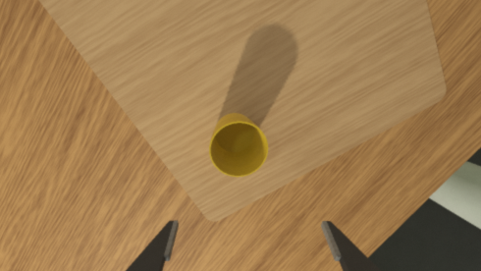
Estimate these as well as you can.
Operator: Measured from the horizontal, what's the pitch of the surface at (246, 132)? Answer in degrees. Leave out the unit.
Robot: 0
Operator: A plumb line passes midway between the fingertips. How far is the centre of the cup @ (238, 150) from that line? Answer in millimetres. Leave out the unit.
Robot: 18
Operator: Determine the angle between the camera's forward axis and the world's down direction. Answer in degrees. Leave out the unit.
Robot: 18
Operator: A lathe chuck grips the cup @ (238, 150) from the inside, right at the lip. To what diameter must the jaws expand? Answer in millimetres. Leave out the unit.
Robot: 46
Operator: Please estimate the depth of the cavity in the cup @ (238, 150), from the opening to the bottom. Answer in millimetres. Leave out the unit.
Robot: 46
